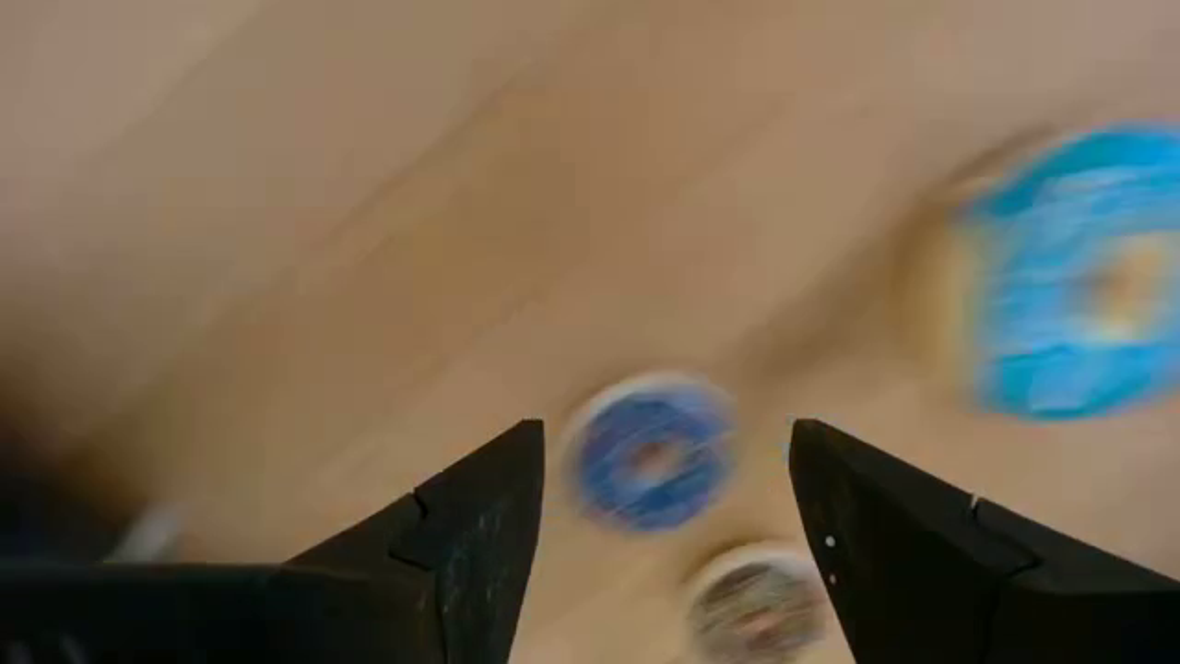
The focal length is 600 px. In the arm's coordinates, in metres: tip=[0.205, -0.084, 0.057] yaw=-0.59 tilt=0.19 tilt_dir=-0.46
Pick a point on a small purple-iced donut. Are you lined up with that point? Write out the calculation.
Small purple-iced donut: at (649, 452)
Spot straight below the gripper: (586, 328)
Offset right in the image ≈ 0.020 m
Offset up in the image ≈ -0.042 m
Image right, in the arm's axes = (cos(yaw), sin(yaw)) = (cos(-0.59), sin(-0.59)) = (0.831, -0.556)
Image up, in the arm's axes = (-sin(yaw), cos(yaw)) = (0.556, 0.831)
Move = offset right * image right + offset up * image up = 0.020 * (0.831, -0.556) + (-0.042) * (0.556, 0.831) = (-0.007, -0.046) m
Target = tip + move = (0.205, -0.084) + (-0.007, -0.046) = (0.198, -0.130) m
Length of the move = sqrt((-0.007)^2 + (-0.046)^2) = 0.047 m
Lined up (within 0.02 m)? 0.047 >= 0.02, so no
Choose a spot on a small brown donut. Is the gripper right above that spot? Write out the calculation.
Small brown donut: at (753, 600)
Spot straight below the gripper: (586, 328)
Offset right in the image ≈ 0.055 m
Offset up in the image ≈ -0.098 m
Image right, in the arm's axes = (cos(yaw), sin(yaw)) = (cos(-0.59), sin(-0.59)) = (0.831, -0.556)
Image up, in the arm's axes = (-sin(yaw), cos(yaw)) = (0.556, 0.831)
Move = offset right * image right + offset up * image up = 0.055 * (0.831, -0.556) + (-0.098) * (0.556, 0.831) = (-0.009, -0.112) m
Target = tip + move = (0.205, -0.084) + (-0.009, -0.112) = (0.196, -0.196) m
Length of the move = sqrt((-0.009)^2 + (-0.112)^2) = 0.112 m
Lined up (within 0.02 m)? 0.112 >= 0.02, so no
